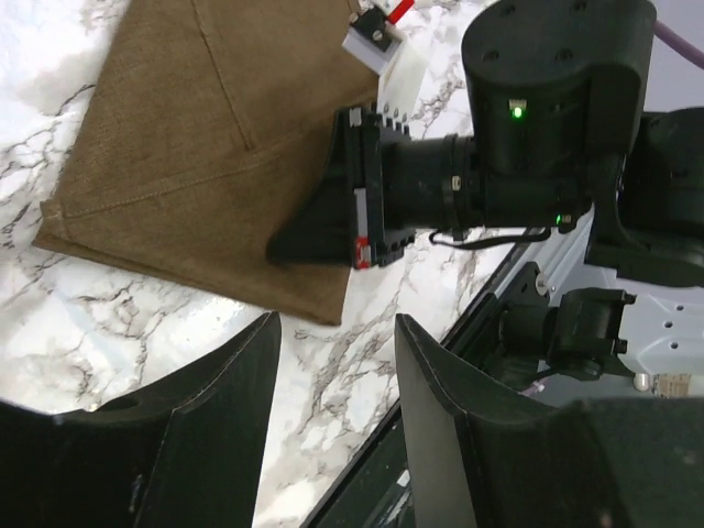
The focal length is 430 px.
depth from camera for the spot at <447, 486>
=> about 6.5 cm
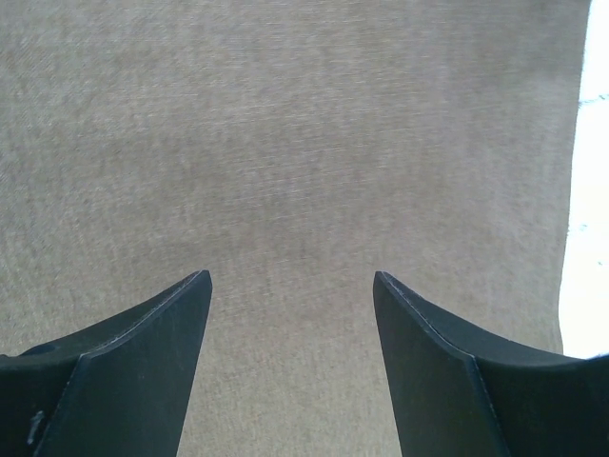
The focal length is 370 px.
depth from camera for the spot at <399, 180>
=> about 28.2 cm
